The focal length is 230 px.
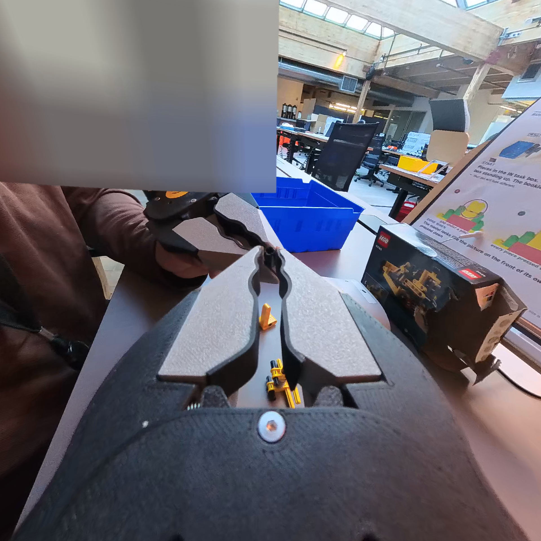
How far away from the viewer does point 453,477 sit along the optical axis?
0.05 meters

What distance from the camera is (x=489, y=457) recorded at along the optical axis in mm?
210

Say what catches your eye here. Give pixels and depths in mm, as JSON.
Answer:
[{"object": "blue bin", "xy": [307, 222], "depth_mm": 428}, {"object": "propped instruction board", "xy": [497, 210], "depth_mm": 308}, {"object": "partly built yellow-and-black assembly", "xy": [279, 383], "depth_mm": 221}]

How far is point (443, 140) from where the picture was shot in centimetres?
177.8

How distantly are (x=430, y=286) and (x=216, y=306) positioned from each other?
0.28 m

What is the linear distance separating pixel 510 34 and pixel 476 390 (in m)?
7.90

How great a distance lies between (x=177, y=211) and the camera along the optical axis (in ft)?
0.64

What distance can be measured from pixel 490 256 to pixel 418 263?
0.10 meters

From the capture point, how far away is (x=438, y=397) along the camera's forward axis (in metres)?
0.06

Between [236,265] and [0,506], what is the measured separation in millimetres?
276

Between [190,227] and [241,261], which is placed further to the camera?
[190,227]

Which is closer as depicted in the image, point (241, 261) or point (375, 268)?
point (241, 261)

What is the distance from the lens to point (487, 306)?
241 mm

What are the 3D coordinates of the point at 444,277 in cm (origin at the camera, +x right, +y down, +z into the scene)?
(19.5, 0.8, 25.4)

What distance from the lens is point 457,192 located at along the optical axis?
35.3 centimetres

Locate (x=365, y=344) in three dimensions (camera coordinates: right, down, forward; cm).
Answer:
(3.1, 2.4, 7.3)

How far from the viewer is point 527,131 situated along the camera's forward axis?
12.36 inches

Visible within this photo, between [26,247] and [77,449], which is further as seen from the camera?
[26,247]
